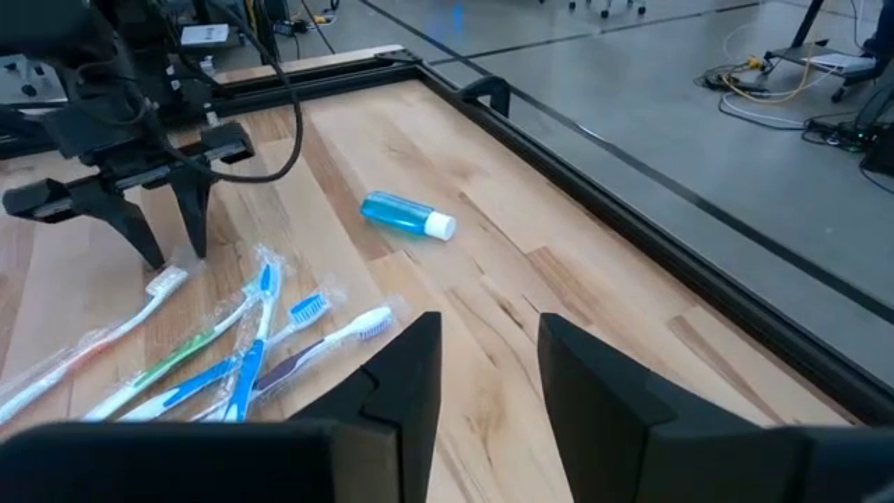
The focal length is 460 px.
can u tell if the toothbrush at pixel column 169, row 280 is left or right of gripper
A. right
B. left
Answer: B. left
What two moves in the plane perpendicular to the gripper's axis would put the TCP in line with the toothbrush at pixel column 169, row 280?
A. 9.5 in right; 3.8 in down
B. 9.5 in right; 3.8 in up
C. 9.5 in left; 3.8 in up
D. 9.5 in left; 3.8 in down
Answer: D. 9.5 in left; 3.8 in down
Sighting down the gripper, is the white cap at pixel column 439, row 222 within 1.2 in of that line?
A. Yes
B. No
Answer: B. No
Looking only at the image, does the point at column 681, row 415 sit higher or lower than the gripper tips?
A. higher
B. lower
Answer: B. lower
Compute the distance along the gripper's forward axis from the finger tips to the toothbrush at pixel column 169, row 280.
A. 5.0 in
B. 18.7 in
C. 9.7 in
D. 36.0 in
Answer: C. 9.7 in
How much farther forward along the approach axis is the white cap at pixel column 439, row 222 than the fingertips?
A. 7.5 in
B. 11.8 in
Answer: B. 11.8 in
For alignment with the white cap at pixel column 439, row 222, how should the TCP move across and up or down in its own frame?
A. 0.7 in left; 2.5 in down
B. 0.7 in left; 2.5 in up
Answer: A. 0.7 in left; 2.5 in down
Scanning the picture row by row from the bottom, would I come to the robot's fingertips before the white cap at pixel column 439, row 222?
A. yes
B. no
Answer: A. yes
